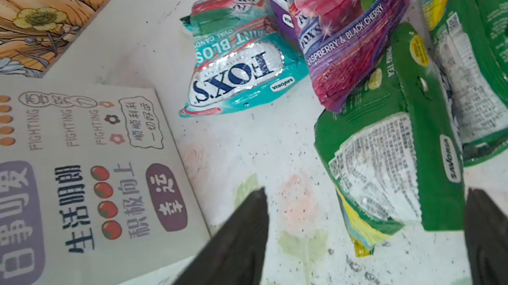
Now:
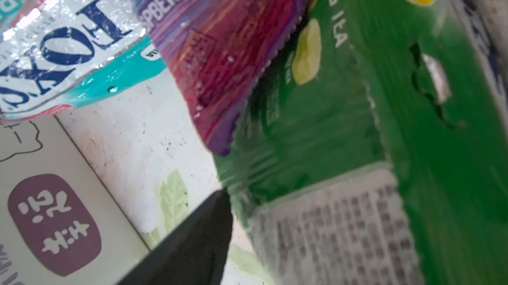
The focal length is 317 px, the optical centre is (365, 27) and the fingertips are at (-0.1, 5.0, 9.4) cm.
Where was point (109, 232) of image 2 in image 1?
[191, 216]
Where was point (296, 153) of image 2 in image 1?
[371, 110]
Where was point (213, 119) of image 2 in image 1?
[333, 98]
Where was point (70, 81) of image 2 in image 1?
[231, 93]
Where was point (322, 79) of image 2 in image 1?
[381, 87]
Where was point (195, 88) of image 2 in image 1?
[326, 87]
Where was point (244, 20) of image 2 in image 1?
[350, 64]
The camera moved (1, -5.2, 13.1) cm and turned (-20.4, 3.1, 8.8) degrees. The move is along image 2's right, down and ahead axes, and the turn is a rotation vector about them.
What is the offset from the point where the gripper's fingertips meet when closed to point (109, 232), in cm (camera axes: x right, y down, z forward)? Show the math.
Same point in image 1: (191, 216)
Lens distortion: small
Corrected for the turn = (191, 216) rotated by (20.4, -3.1, -8.8) degrees = (214, 110)
Parallax in y = 110 - 232 = -122 px
Pixels from centre = 110 - 27 = 83 px
Depth = (focal length · move down - pixels from centre · move ahead) / parallax = (317 · (-5.2) - 83 · 13.1) / (-122) = (-1648.4 - 1087.3) / (-122) = -2735.7 / (-122) = 22.4 cm
Right of the camera ≈ -18.2 cm
Down from the camera ≈ 13.5 cm
From the fingertips = (right, down, depth) - fingertips = (-18.2, 13.5, 22.4) - (-0.1, 5.0, 9.4) = (-18.1, 8.5, 13.0) cm
Would closing now pinch that exact spot? no
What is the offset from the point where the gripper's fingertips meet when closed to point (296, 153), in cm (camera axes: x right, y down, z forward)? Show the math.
Same point in image 1: (371, 110)
Lens distortion: small
Corrected for the turn = (371, 110) rotated by (20.4, -3.1, -8.8) degrees = (357, -5)
Parallax in y = -5 - 153 = -158 px
Pixels from centre = -5 - 27 = -32 px
Depth = (focal length · move down - pixels from centre · move ahead) / parallax = (317 · (-5.2) - (-32) · 13.1) / (-158) = (-1648.4 - (-419.2)) / (-158) = -1229.2 / (-158) = 7.8 cm
Right of the camera ≈ -1.7 cm
Down from the camera ≈ 2.9 cm
From the fingertips = (right, down, depth) - fingertips = (-1.7, 2.9, 7.8) - (-0.1, 5.0, 9.4) = (-1.6, -2.1, -1.6) cm
Would closing now pinch that exact spot? no
